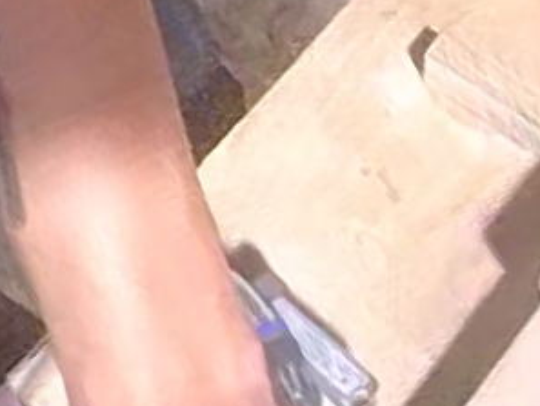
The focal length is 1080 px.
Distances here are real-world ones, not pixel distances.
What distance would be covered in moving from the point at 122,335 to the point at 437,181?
0.654 ft

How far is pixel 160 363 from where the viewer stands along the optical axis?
29.8cm

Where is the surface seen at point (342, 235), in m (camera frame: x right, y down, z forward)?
(0.031, 0.014, 0.459)

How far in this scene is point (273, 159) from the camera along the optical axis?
0.471 meters

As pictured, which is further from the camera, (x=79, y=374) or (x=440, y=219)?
(x=440, y=219)

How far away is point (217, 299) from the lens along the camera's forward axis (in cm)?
30.6

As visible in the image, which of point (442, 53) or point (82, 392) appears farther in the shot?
point (442, 53)

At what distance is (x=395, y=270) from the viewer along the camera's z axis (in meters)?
0.452

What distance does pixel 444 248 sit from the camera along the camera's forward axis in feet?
1.473

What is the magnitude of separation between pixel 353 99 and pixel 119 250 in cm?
20.2

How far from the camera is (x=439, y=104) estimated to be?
0.466 meters

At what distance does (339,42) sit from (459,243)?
10.6cm

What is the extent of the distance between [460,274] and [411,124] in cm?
6.9

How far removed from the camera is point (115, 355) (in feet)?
0.976

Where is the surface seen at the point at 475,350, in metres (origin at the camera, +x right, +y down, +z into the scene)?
(0.083, 0.060, 0.434)

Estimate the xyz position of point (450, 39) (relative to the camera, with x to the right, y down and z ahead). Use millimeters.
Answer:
(80, -73, 474)

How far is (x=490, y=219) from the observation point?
44.7 centimetres

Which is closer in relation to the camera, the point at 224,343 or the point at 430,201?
the point at 224,343

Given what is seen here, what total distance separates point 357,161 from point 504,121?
0.065 metres

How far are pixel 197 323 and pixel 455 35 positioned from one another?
22.8 cm

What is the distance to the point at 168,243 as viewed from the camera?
0.298m
